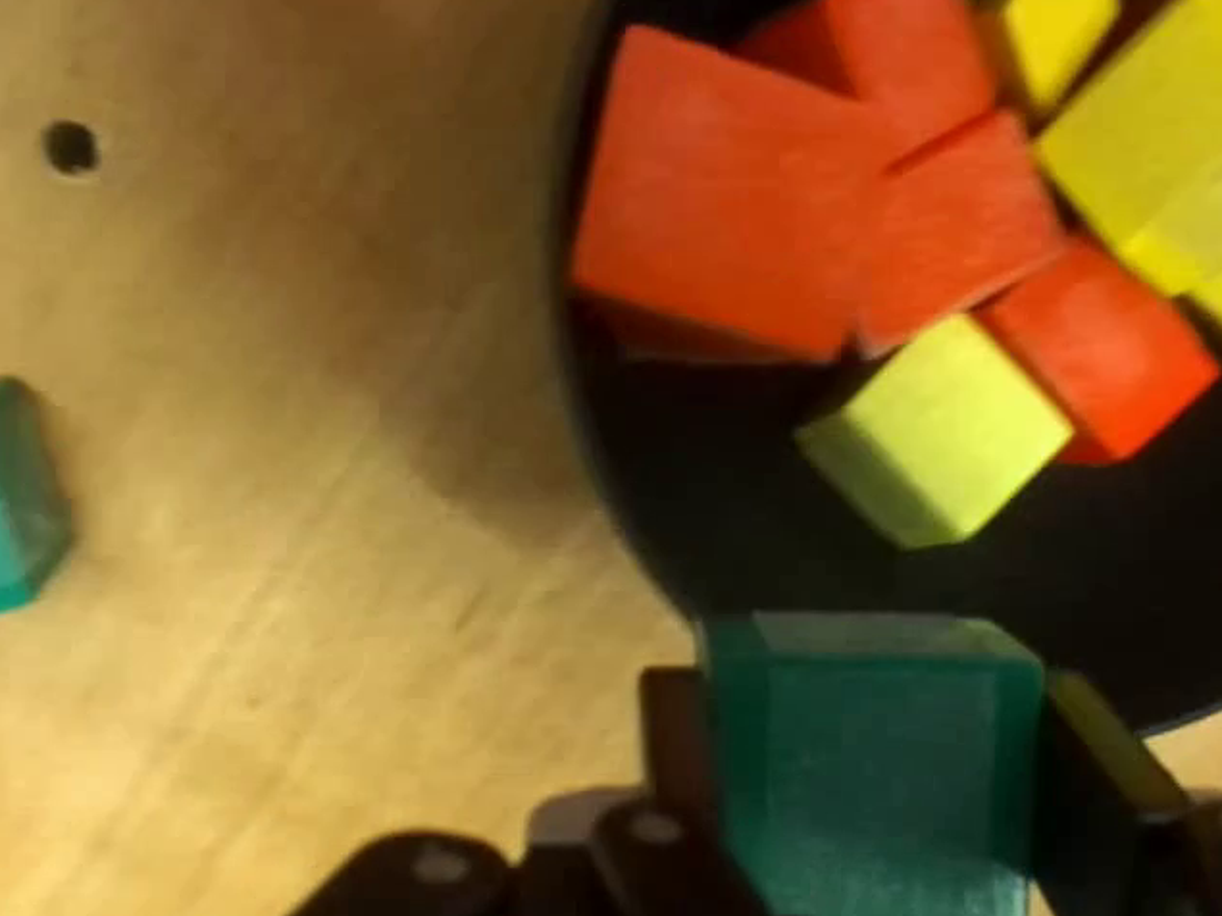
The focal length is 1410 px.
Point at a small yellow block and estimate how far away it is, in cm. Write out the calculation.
Location: (938, 441)
Opposite edges: (859, 509), (1013, 362)
Size in the image = √((1013 - 859)² + (509 - 362)²) = 213 px
Real size ≈ 4.0 cm
Depth = focal length × real size / size in the image = 1410 × 4.0 / 213 = 26.5 cm
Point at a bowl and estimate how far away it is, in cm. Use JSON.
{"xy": [1176, 566], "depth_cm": 27.2}
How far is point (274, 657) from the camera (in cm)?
28.7
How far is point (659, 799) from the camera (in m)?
0.131
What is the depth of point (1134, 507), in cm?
28.5
